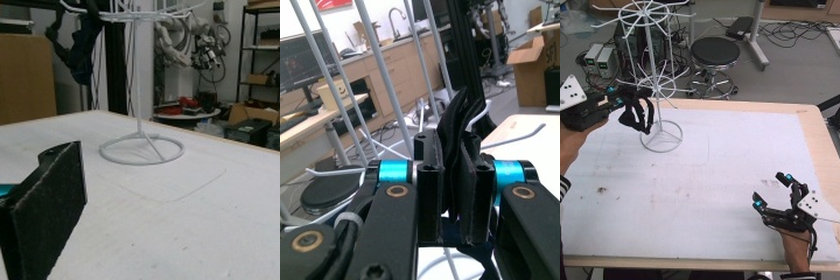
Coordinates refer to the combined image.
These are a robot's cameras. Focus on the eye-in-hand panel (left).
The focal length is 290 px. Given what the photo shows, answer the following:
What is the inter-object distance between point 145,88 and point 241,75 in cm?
138.0

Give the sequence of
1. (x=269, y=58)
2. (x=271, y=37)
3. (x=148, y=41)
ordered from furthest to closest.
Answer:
(x=269, y=58) → (x=271, y=37) → (x=148, y=41)

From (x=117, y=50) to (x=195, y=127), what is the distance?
5.970 ft

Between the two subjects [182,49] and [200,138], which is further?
[182,49]

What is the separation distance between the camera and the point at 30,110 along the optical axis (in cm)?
197.1

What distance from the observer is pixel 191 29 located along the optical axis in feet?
9.82

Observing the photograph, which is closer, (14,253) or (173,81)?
(14,253)

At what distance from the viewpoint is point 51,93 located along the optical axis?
2.06m

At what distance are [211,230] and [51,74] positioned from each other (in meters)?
1.98

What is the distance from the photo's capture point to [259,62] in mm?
3069

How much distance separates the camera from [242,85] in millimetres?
3257

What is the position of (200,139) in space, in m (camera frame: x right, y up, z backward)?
(0.114, 0.001, -0.523)

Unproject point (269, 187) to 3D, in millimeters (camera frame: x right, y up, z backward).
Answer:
(158, -58, -330)

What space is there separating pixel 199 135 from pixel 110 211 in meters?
0.30

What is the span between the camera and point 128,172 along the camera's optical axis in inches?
15.33

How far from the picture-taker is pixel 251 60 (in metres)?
3.12

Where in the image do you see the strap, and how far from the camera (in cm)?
(79, 47), 40.5 cm

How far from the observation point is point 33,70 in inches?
76.48
